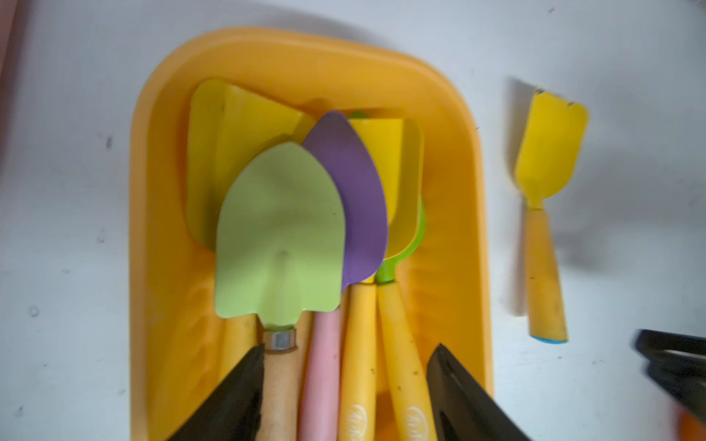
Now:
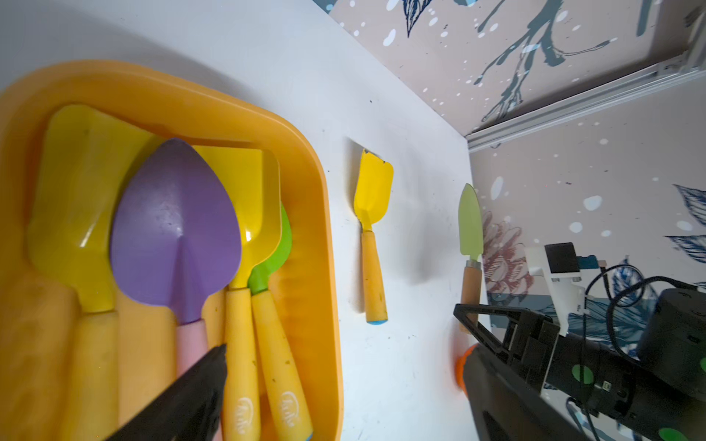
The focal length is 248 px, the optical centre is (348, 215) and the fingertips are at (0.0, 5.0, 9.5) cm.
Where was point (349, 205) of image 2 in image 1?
[508, 173]
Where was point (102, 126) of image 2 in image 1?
[235, 101]
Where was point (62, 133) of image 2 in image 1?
[201, 111]
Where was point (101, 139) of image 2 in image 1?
[235, 115]
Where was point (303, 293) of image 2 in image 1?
[440, 290]
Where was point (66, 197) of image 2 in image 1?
[211, 178]
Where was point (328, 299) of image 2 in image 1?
[478, 304]
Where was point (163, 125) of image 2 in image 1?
[292, 94]
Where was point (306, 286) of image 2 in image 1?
[444, 282]
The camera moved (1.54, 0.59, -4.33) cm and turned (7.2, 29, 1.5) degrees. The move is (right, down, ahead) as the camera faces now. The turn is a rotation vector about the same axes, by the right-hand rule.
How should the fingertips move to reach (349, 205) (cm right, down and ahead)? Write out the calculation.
Match in image 1: (508, 173)
Lens distortion: small, but non-square pixels can throw off triangulation
Estimated depth ≈ 31.5 cm
Right of the camera = (x − centre x) × depth / focal length = (349 − 348) × 31.5 / 248 = 0.1 cm
Down from the camera = (y − centre y) × depth / focal length = (205 − 215) × 31.5 / 248 = -1.3 cm
Offset = (right, down, depth) − fingertips = (0.1, -1.3, 31.5) − (0.0, 5.0, 9.5) = (0.1, -6.3, 22.0) cm
Between the fingers? no
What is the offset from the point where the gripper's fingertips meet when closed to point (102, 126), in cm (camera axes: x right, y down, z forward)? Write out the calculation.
Match in image 1: (235, 101)
Lens distortion: small
Without the rotation = (235, 101) rotated by (-7.2, -29, -1.5) degrees = (26, 97)
Parallax in x = 26 − 102 = -76 px
Pixels from centre = 26 − 348 = -322 px
Depth = (focal length × move right − pixels from centre × move ahead) / parallax = (248 × 1.54 − (-322) × (-4.33)) / (-76) = (381.92 − 1394.26) / (-76) = -1012.34 / (-76) = 13.3 cm
Right of the camera ≈ -13.3 cm
Down from the camera ≈ -4.5 cm
Offset = (right, down, depth) − fingertips = (-13.3, -4.5, 13.3) − (0.0, 5.0, 9.5) = (-13.3, -9.5, 3.8) cm
Between the fingers? no
